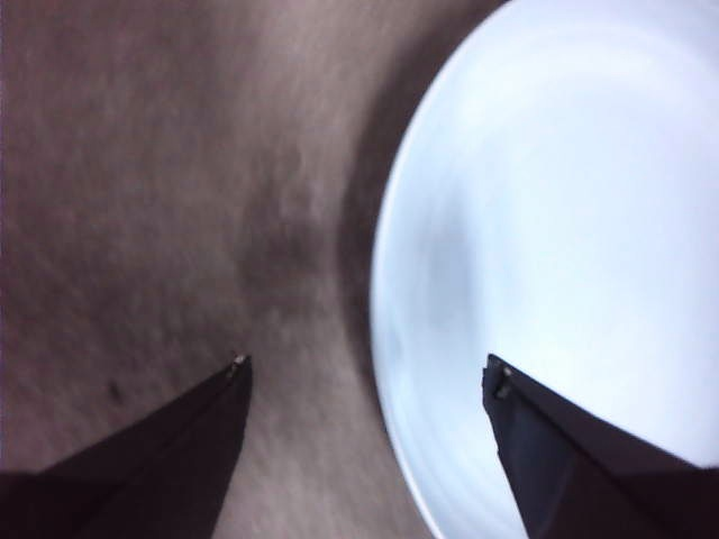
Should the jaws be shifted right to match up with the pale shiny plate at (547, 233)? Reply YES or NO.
YES
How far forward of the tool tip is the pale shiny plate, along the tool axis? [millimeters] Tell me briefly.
Around 58 mm forward.
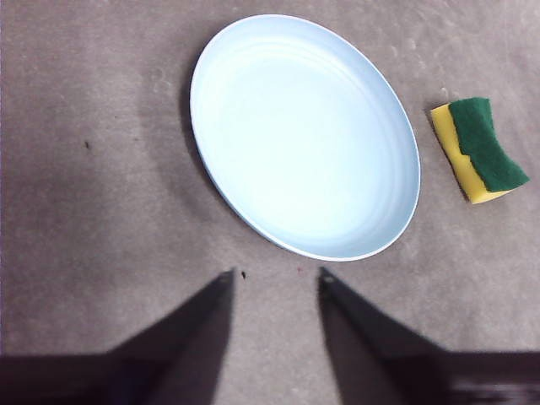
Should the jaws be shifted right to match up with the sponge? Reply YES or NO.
YES
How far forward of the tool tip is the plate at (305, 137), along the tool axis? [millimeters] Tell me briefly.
Around 202 mm forward.
